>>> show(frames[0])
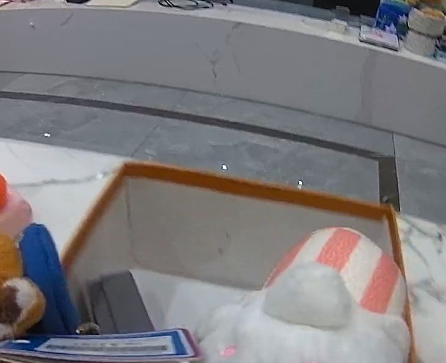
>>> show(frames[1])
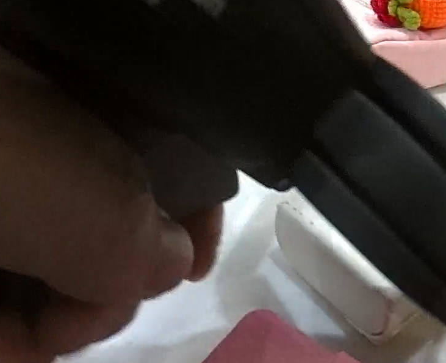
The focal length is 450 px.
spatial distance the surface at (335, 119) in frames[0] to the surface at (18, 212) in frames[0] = 138.9 cm
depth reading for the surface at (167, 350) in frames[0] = 11.5 cm
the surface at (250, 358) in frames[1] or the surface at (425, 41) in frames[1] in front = the surface at (250, 358) in frames[1]
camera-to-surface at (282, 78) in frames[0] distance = 162.0 cm
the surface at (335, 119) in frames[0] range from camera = 164.3 cm
